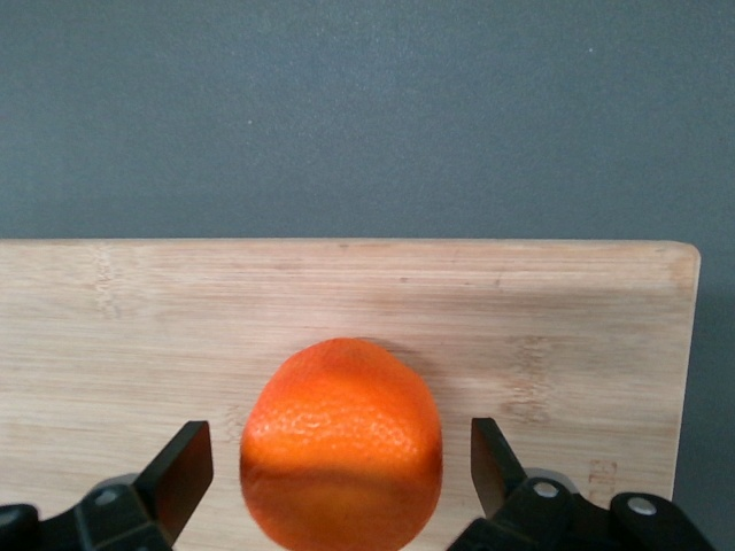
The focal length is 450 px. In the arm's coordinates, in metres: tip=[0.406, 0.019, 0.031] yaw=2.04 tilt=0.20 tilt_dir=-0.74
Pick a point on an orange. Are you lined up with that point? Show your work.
Orange: pixel (340, 447)
Where the gripper would land: (343, 448)
Gap right in the image ≈ 0.008 m
Gap up in the image ≈ 0.021 m
Image right, in the arm's axes = (cos(yaw), sin(yaw)) = (cos(2.04), sin(2.04)) = (-0.452, 0.892)
Image up, in the arm's axes = (-sin(yaw), cos(yaw)) = (-0.892, -0.452)
Move = gap right × image right + gap up × image up = 0.008 × (-0.452, 0.892) + 0.021 × (-0.892, -0.452) = (-0.022, -0.002) m
Goal = tip + move = (0.406, 0.019) + (-0.022, -0.002) = (0.384, 0.017) m
Length of the move = √((-0.022)² + (-0.002)²) = 0.022 m
Lined up (within 0.02 m)? 0.022 ≥ 0.02, so no
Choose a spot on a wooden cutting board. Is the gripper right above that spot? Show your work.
Wooden cutting board: pixel (131, 339)
Where the gripper would land: (343, 448)
Gap right in the image ≈ -0.104 m
Gap up in the image ≈ 0.032 m
Image right, in the arm's axes = (cos(yaw), sin(yaw)) = (cos(2.04), sin(2.04)) = (-0.452, 0.892)
Image up, in the arm's axes = (-sin(yaw), cos(yaw)) = (-0.892, -0.452)
Move = gap right × image right + gap up × image up = -0.104 × (-0.452, 0.892) + 0.032 × (-0.892, -0.452) = (0.018, -0.107) m
Goal = tip + move = (0.406, 0.019) + (0.018, -0.107) = (0.424, -0.088) m
Length of the move = √(0.018² + (-0.107)²) = 0.109 m
Lined up (within 0.02 m)? 0.109 ≥ 0.02, so no
